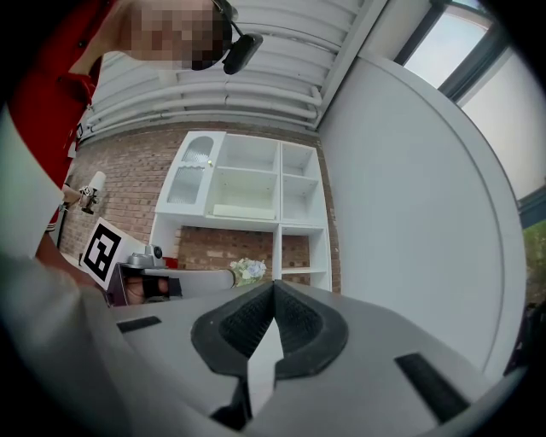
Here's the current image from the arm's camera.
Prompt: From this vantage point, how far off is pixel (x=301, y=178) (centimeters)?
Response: About 85.0 cm.

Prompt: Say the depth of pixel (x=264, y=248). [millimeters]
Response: About 957 mm.

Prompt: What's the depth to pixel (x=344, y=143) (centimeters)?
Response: About 104.4 cm.

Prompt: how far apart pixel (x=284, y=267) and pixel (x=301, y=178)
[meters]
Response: About 0.662 m.

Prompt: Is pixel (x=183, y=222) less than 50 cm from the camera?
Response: No.

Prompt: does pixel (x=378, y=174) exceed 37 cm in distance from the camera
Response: Yes.

